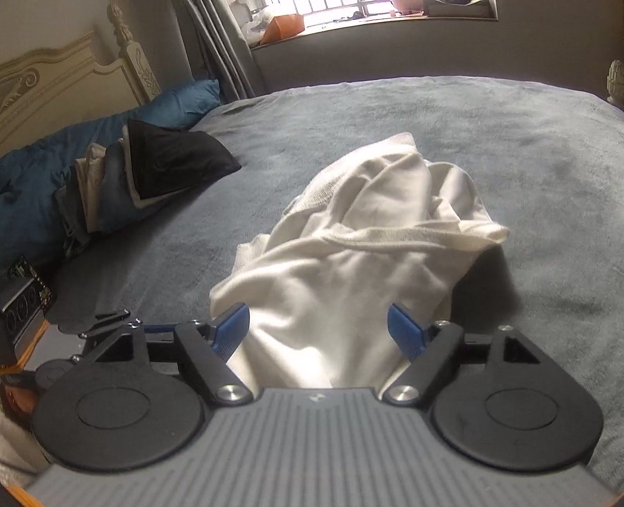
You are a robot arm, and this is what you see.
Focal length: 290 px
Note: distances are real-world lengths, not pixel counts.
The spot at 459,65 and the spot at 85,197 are 155.0 centimetres apart.
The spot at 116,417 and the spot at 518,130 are 58.0 centimetres apart.
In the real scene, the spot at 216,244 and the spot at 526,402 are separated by 39.9 centimetres, point to point.
